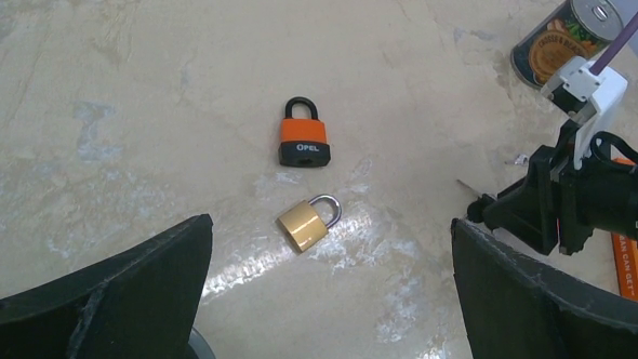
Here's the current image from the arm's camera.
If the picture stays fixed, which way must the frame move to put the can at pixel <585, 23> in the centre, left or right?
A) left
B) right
B
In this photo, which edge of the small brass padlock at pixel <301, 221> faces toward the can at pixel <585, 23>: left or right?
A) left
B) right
B
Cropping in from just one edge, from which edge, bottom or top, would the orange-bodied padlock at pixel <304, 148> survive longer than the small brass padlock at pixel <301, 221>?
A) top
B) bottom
B
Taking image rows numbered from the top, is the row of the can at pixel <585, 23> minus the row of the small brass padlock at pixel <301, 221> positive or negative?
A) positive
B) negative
B
